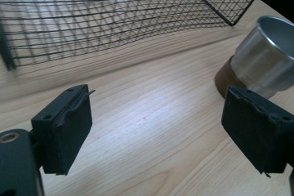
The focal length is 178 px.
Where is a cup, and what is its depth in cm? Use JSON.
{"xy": [274, 57], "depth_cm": 16.2}
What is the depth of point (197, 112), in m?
0.20
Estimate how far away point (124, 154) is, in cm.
15.6
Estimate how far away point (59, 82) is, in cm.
17.9
